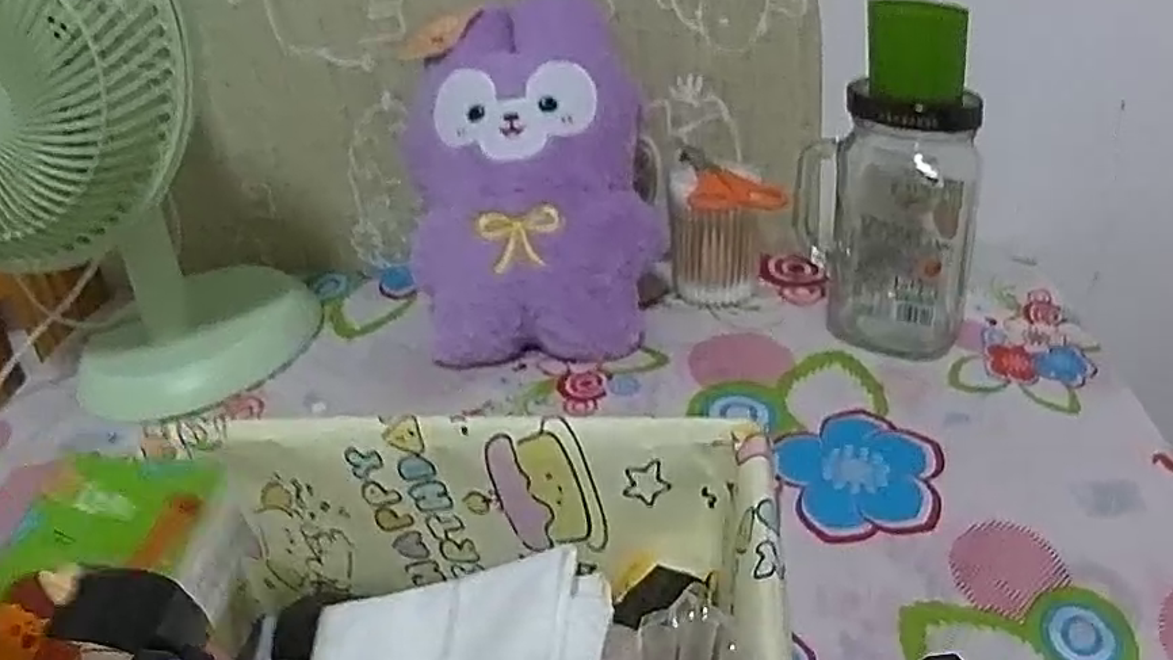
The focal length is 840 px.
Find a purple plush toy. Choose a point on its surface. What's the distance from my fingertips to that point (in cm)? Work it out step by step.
Where the fingertips would meet: at (553, 653), depth ≈ 12.9 cm
Purple plush toy: at (534, 243), depth ≈ 42.5 cm
Forward = object depth - fingertip depth = 42.5 - 12.9 = 29.6 cm
Right of the fingertips ≈ -0.7 cm
Down from the fingertips ≈ -12.9 cm
Straight-line distance = sqrt(forward^2 + right^2 + down^2) = sqrt(29.6^2 + (-0.7)^2 + (-12.9)^2) = 32.3 cm
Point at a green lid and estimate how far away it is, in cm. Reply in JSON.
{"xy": [917, 41], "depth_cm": 34.0}
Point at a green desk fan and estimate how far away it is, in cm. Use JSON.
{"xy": [14, 54], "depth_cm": 29.5}
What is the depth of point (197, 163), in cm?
55.8
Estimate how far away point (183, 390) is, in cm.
45.7
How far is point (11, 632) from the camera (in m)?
0.139
